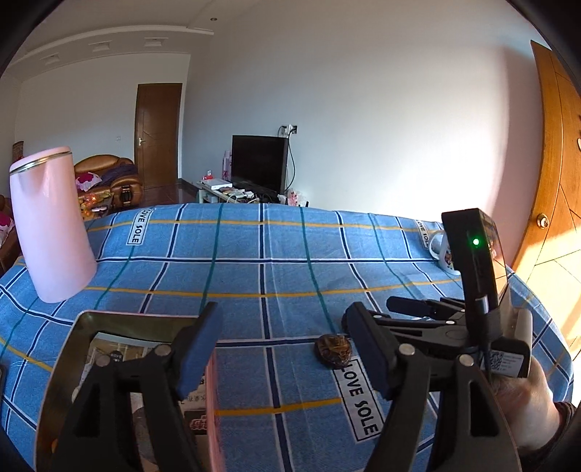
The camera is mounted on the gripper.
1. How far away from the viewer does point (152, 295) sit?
25.6cm.
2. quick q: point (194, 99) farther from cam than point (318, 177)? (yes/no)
Yes.
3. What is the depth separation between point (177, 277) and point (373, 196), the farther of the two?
96.9cm.
